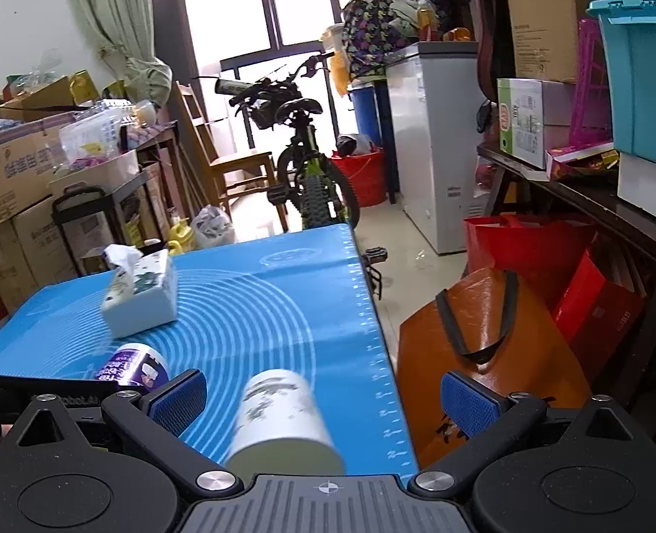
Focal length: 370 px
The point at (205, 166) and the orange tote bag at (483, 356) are 167.0 centimeters apart.
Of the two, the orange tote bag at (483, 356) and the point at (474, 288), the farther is the point at (474, 288).
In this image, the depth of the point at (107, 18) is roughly 133.2 centimeters.
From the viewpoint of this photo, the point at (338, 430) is 24.6 centimeters away.
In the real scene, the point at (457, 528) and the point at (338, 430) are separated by 21.8 centimeters, point to point.
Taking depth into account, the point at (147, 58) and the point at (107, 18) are 37.1 centimeters apart.
